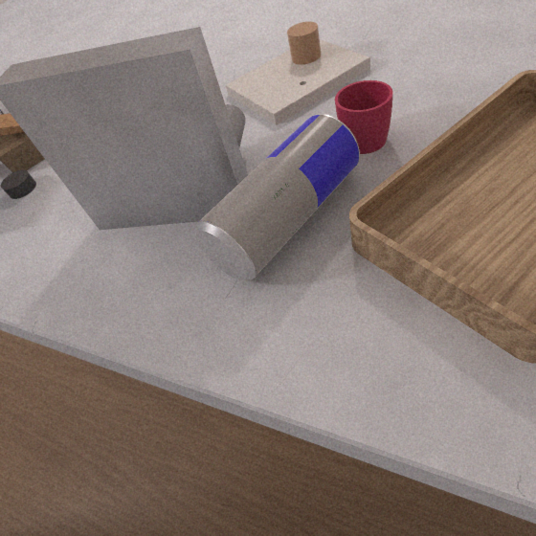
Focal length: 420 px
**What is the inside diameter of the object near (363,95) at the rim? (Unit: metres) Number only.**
0.041

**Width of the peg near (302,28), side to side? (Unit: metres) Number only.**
0.033

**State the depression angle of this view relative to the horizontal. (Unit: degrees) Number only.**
50

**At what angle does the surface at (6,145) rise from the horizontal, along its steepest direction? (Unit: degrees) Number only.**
1

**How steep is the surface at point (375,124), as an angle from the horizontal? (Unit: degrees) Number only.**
85

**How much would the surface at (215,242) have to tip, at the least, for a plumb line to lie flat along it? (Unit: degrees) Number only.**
1

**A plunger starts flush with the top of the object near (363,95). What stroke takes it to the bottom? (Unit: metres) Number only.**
0.038

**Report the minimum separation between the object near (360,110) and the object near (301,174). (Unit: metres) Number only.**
0.019

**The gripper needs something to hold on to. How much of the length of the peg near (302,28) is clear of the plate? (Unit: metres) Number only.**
0.030

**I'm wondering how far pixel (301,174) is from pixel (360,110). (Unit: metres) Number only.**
0.084

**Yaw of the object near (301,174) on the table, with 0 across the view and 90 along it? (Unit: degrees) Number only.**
50

